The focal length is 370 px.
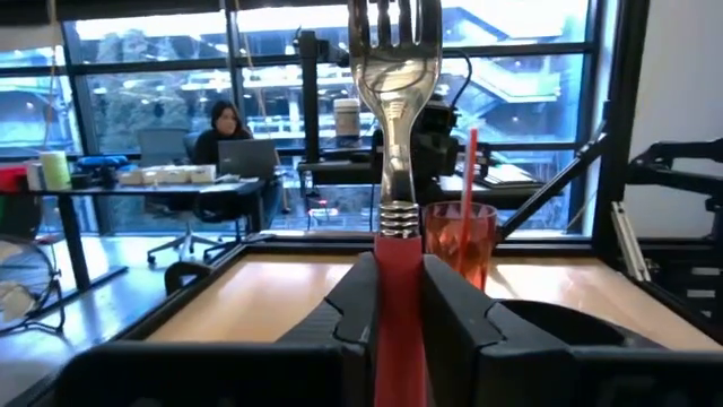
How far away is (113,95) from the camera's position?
3.409 m

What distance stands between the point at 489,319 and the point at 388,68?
71mm

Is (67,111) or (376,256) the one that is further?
(67,111)

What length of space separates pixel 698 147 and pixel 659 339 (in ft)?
1.917

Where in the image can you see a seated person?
(221,136)

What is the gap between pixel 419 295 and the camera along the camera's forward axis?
9.4 cm

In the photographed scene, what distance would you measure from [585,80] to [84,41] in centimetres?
448.4

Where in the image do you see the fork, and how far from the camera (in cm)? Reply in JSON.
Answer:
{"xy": [394, 136], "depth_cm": 10.0}

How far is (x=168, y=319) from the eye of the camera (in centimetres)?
52.6

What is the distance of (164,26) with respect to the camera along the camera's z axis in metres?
3.273

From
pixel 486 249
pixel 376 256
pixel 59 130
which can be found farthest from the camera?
pixel 59 130

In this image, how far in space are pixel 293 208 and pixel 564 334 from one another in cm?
268.1

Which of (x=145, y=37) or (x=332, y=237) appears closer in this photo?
(x=332, y=237)

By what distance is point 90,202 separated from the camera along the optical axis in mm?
3458

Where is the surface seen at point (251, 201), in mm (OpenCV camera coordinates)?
(-725, -34, 2332)

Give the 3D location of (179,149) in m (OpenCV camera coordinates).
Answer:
(-1.526, -0.471, 2.986)

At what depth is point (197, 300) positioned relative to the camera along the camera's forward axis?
23.02 inches

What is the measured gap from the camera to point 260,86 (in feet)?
10.875

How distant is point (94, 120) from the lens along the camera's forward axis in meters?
3.466
